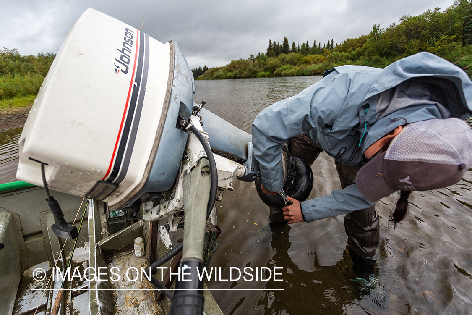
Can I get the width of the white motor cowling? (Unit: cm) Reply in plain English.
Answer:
That'd be about 34.2 centimeters.
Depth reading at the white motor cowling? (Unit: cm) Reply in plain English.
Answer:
Maybe 56.1 centimeters.
